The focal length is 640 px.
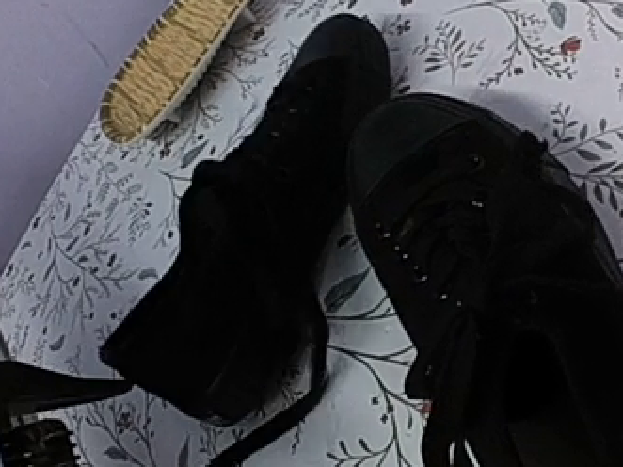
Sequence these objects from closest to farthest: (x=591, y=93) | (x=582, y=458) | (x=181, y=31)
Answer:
(x=582, y=458) < (x=591, y=93) < (x=181, y=31)

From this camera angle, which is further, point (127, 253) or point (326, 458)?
point (127, 253)

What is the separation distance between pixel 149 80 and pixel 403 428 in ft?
1.499

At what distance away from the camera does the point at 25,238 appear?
0.696 meters

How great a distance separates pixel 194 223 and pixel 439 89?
0.499 feet

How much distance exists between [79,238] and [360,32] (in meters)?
0.344

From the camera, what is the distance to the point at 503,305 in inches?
7.13

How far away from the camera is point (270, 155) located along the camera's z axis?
1.051 ft

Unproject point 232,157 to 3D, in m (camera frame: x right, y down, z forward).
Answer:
(-0.040, -0.038, 0.322)

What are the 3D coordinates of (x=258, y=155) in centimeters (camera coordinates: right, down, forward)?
(-2.7, -3.9, 32.1)

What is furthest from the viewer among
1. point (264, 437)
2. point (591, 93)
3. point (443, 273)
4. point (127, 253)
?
point (127, 253)

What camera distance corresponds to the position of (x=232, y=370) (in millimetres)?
296

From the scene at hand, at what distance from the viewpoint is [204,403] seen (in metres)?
0.296

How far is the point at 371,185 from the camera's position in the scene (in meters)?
0.277

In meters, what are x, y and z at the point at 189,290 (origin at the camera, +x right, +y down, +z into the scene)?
(-0.055, 0.026, 0.287)

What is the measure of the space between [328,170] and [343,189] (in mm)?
15

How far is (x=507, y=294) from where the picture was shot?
182mm

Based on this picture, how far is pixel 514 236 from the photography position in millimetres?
198

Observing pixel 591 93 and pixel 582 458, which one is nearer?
pixel 582 458

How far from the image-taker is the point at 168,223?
47.8cm

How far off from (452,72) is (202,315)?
18.7 cm

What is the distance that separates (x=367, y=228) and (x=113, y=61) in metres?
0.623

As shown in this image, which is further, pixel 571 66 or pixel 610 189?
pixel 571 66
